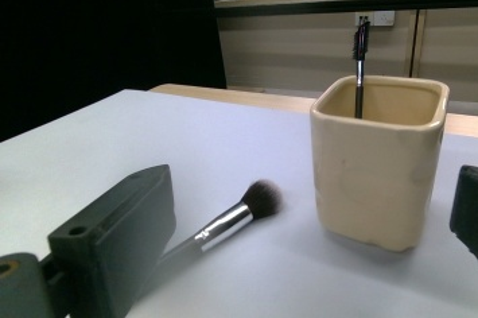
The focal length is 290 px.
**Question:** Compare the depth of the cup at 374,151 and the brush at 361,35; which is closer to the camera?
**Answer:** The cup.

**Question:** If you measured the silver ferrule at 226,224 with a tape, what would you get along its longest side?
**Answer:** Approx. 4.8 cm.

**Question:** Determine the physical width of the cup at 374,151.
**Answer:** Approx. 7.8 cm.

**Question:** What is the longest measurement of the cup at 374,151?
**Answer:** Approx. 12.9 cm.

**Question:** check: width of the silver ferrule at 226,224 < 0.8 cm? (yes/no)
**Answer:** No.

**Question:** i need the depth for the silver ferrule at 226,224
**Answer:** Approx. 24.8 cm.

